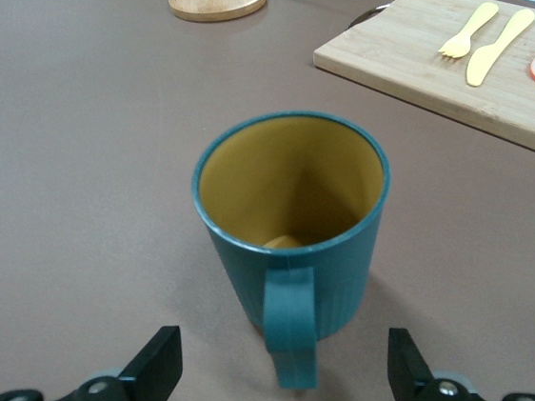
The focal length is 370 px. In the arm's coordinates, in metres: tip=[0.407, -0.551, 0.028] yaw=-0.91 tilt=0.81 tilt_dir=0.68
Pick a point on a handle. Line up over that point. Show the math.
Handle: pixel (290, 325)
Spot straight below the gripper: (284, 350)
Gap right in the image ≈ 0.006 m
Gap up in the image ≈ -0.007 m (measured in the arm's xy plane; from this camera angle, the point appears above the landing spot)
Image right, in the arm's axes = (cos(yaw), sin(yaw)) = (cos(-0.91), sin(-0.91)) = (0.614, -0.790)
Image up, in the arm's axes = (-sin(yaw), cos(yaw)) = (0.790, 0.614)
Move = gap right × image right + gap up × image up = 0.006 × (0.614, -0.790) + (-0.007) × (0.790, 0.614) = (-0.002, -0.009) m
Target = tip + move = (0.407, -0.551) + (-0.002, -0.009) = (0.405, -0.560) m
Distance to move = √((-0.002)² + (-0.009)²) = 0.009 m
Already lined up (within 0.02 m)? 0.009 < 0.02, so yes
